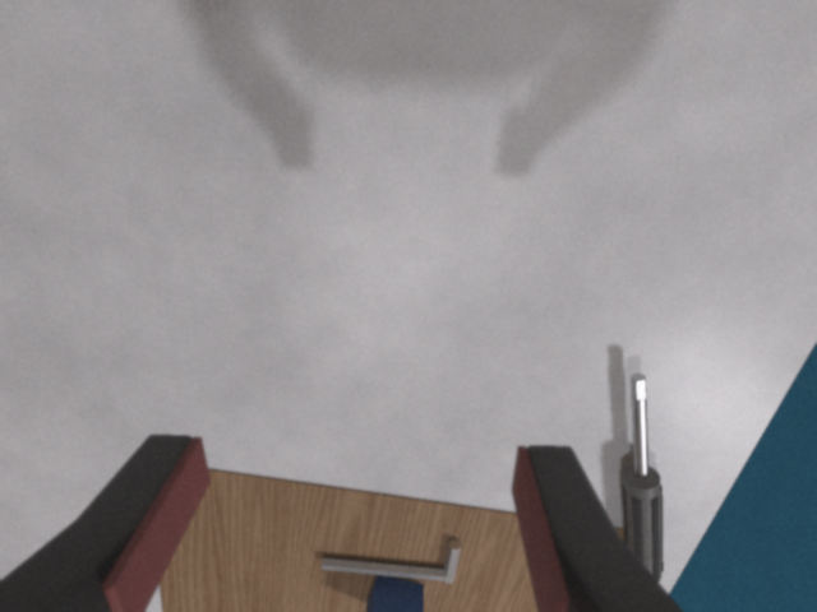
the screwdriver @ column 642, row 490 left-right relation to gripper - Right
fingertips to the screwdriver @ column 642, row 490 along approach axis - 91 mm
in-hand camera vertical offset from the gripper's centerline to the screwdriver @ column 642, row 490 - Down 101 mm
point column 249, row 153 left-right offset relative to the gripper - Left 51 mm
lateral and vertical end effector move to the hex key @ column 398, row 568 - Right 3 mm, then down 177 mm
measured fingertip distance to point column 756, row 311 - 185 mm
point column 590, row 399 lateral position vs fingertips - Right 91 mm
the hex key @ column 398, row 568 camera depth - 274 mm
